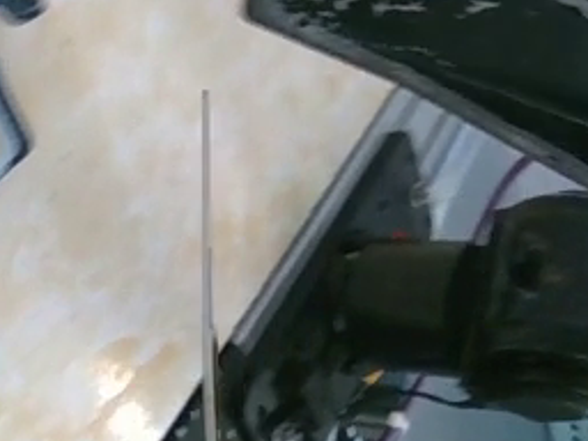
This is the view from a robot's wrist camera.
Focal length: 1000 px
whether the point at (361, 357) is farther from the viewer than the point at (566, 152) Yes.
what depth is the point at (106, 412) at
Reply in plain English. It's roughly 13.2 inches from the lens.
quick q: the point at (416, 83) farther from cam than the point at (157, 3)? No.
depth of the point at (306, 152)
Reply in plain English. Its depth is about 17.9 inches.
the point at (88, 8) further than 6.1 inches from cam Yes.
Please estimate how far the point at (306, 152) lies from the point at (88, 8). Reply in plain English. Around 6.0 inches.
